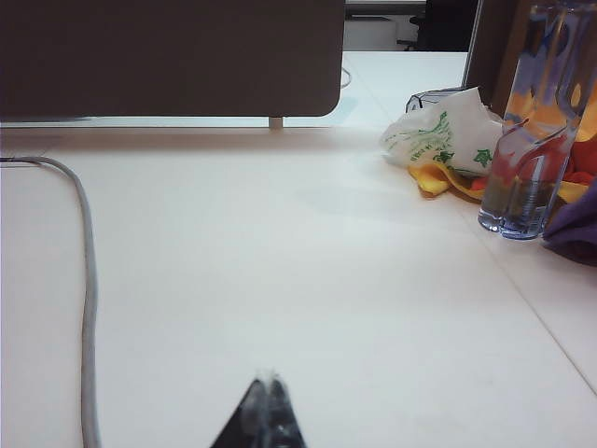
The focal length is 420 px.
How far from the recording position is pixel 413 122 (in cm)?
52.0

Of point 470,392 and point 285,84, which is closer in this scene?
point 470,392

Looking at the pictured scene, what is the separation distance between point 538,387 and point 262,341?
0.18 metres

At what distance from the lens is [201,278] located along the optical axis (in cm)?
36.0

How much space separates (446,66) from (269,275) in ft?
3.19

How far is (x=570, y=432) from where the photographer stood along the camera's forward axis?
0.24 metres

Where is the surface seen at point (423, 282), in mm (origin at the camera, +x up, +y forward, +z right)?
(-50, 357, 100)

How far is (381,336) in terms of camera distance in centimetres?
30.5

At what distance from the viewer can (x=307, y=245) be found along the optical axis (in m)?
0.40

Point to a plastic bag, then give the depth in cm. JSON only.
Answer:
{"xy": [438, 136], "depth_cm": 49.7}

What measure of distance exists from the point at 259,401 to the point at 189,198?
0.28 meters

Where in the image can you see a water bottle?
[527, 158]

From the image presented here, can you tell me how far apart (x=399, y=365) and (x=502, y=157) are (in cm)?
22.2

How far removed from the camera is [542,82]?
1.130 ft

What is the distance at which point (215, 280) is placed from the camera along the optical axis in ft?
1.17

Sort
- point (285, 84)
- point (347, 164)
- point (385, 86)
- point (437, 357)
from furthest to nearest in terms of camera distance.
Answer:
point (385, 86) → point (285, 84) → point (347, 164) → point (437, 357)

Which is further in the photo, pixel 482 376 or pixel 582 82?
pixel 582 82

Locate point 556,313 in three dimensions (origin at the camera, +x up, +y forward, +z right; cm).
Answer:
(-6.9, 32.7, 19.4)

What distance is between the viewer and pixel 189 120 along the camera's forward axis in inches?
28.28
